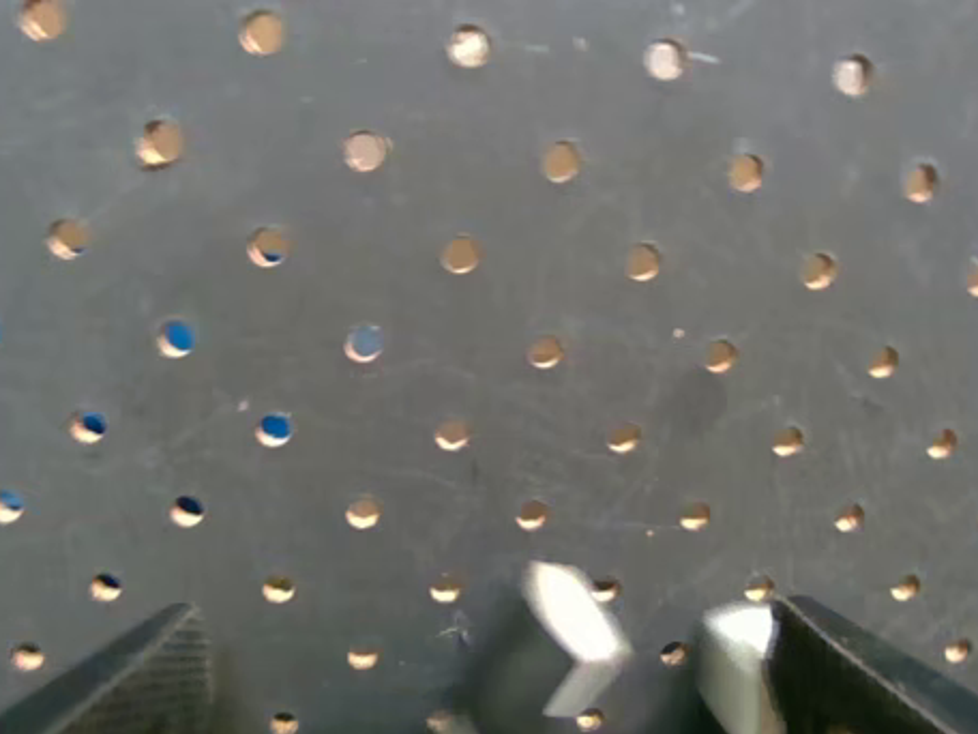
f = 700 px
- How should the jaws travel relative to themselves to get to the perforated pegboard @ x=899, y=200? [cm] Return JSON. Count right and up and forward as positive.
- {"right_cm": 5.9, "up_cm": 5.5, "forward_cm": 3.5}
